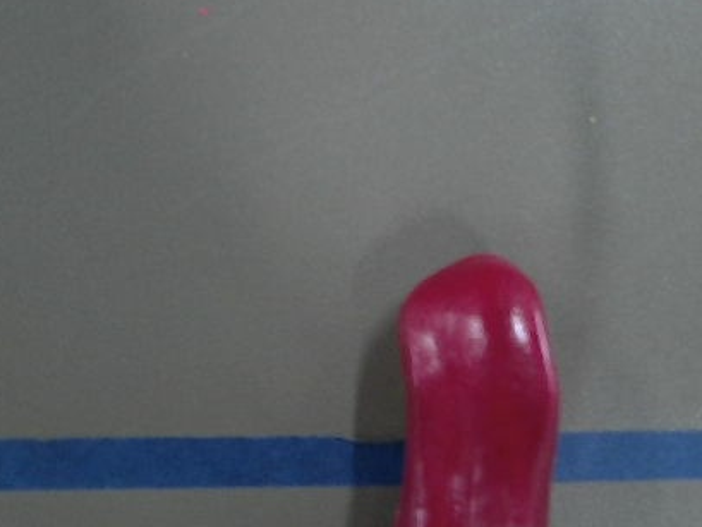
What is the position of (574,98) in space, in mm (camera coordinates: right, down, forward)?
(46, -34, 160)

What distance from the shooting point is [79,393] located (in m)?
0.16

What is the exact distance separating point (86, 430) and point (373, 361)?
0.06m

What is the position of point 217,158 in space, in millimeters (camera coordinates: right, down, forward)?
(-27, -21, 160)

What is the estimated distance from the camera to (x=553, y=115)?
16.0cm

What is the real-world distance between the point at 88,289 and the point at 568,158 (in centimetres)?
10.0

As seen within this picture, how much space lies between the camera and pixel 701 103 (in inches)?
6.30

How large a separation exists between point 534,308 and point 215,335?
6.3 centimetres

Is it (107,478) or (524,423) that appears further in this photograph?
(107,478)

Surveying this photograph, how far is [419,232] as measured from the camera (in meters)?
0.16

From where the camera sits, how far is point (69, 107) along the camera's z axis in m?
0.16

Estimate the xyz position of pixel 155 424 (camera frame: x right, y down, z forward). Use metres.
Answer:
(-0.039, 0.032, 0.163)

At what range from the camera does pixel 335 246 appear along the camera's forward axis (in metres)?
0.16

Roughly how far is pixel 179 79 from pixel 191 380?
2.36 inches

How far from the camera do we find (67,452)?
0.16 meters

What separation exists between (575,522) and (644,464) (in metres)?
0.02

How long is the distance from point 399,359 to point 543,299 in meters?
0.03

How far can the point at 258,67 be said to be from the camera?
0.523 ft

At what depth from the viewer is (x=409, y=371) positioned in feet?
0.48
